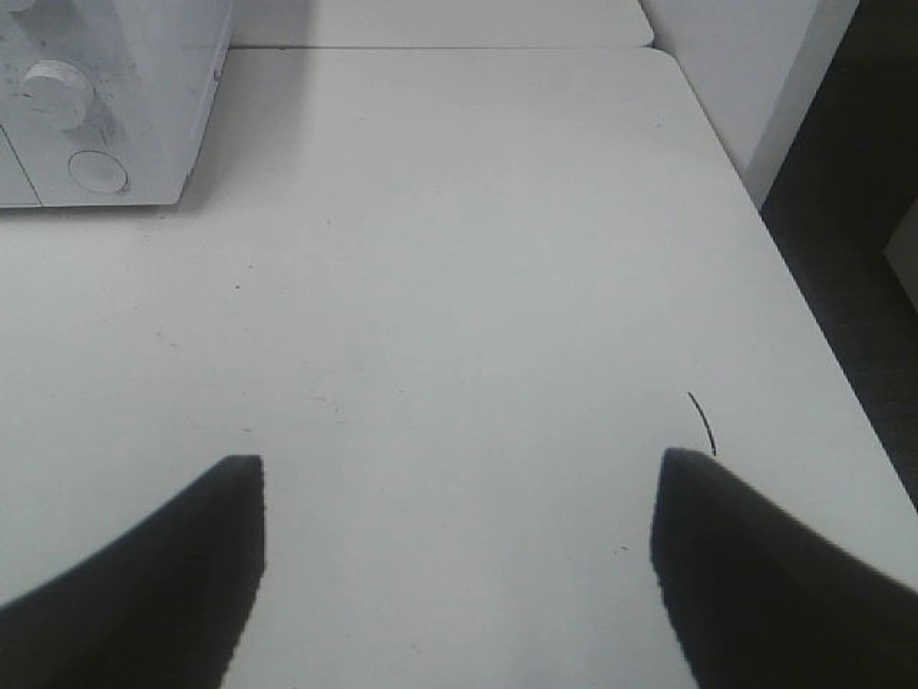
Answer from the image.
Question: teleop check: sideways distance from claw to the microwave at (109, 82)?
A. right by 0.20 metres
B. left by 0.20 metres
Answer: B

Question: For this image, determine the depth of the microwave.
A. 0.16 metres
B. 0.70 metres
C. 0.43 metres
D. 0.27 metres
Answer: C

Question: Operator here: in the gripper camera, should I jog up or down to aim at the microwave?
A. up
B. down
Answer: A

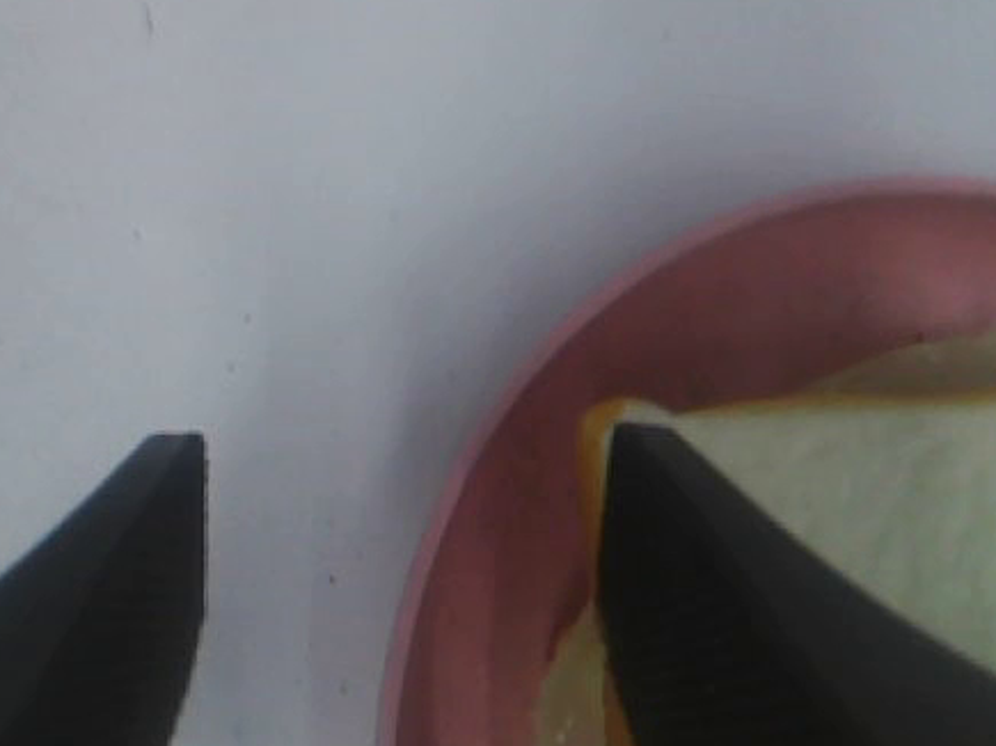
Question: teleop check: sideways distance from claw to the pink plate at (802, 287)?
A. right by 0.08 metres
B. left by 0.08 metres
Answer: A

Question: For this image, determine the depth of the pink plate.
A. 0.21 metres
B. 0.33 metres
Answer: A

